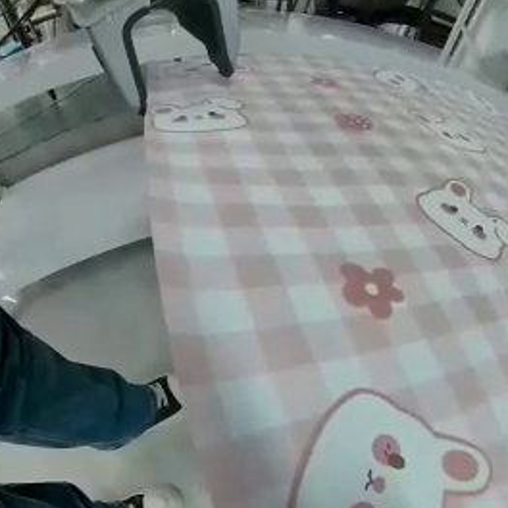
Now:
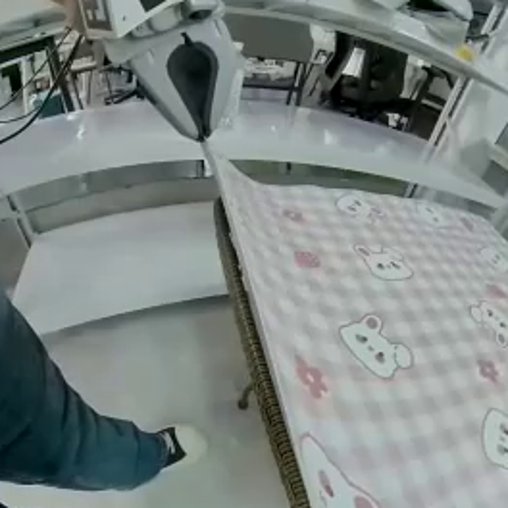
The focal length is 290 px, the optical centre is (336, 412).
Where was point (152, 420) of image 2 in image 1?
[142, 370]
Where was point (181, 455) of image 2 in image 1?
[177, 407]
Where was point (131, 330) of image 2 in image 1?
[115, 273]
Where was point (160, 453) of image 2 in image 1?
[150, 405]
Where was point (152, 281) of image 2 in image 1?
[133, 214]
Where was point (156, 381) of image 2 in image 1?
[146, 327]
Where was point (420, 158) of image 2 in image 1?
[438, 63]
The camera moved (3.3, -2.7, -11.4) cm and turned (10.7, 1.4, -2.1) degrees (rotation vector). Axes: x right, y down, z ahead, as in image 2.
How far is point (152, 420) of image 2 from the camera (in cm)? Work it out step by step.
Same point in image 1: (142, 370)
Lens distortion: too large to triangulate
Depth by eye: about 84.0 cm
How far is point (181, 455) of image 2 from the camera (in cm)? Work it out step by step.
Same point in image 1: (177, 407)
Lens distortion: too large to triangulate
Depth by eye: about 80.2 cm
